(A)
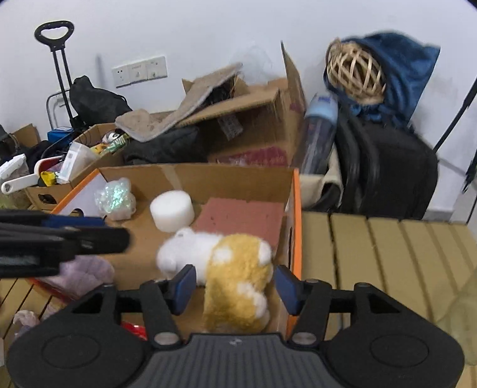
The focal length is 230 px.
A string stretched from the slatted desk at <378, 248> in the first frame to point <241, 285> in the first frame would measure 19.7 cm.
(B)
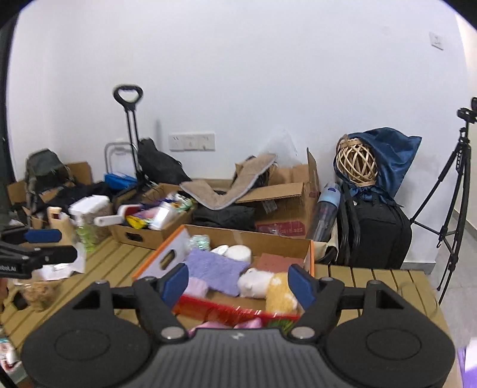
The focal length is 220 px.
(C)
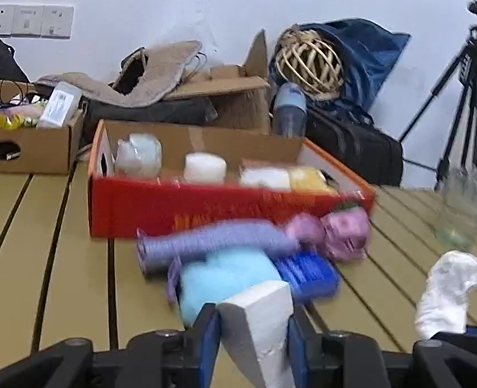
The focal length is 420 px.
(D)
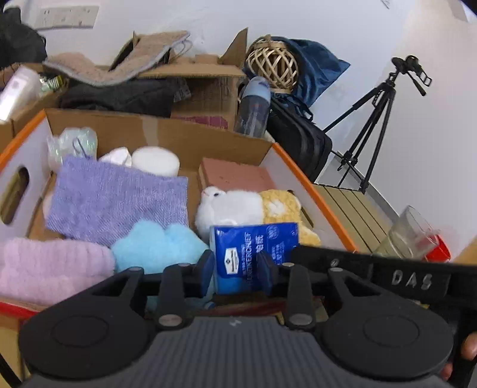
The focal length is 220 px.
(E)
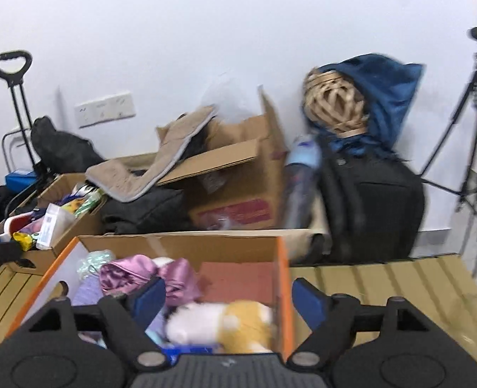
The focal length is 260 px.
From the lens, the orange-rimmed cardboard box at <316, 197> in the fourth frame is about 24.6 cm away.
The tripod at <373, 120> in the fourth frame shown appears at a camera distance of 77.7 cm.
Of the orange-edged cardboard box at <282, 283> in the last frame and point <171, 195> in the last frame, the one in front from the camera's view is the orange-edged cardboard box at <282, 283> in the last frame.
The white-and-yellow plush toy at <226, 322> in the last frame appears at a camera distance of 24.2 cm.
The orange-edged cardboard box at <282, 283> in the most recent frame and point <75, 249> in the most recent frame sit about 32.0 cm from each other.
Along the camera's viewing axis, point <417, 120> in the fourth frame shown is 121.7 cm out.
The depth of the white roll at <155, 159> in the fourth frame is 24.2 cm.
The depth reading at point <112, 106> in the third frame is 67.9 cm.
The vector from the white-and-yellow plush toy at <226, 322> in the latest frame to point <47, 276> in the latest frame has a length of 26.2 cm.
